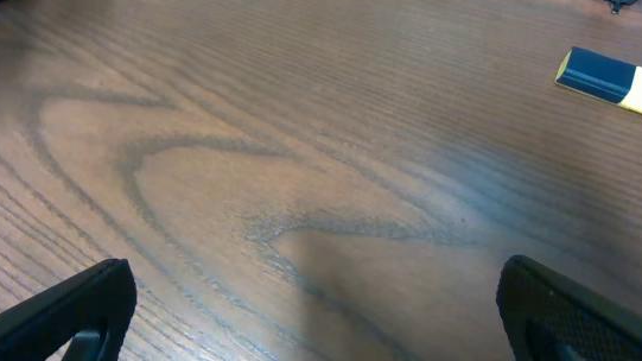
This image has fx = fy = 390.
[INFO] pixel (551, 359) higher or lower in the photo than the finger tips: lower
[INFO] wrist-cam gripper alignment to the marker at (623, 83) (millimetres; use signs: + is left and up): -168, +16
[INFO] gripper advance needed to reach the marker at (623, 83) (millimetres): 132
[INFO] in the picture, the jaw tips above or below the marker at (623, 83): below
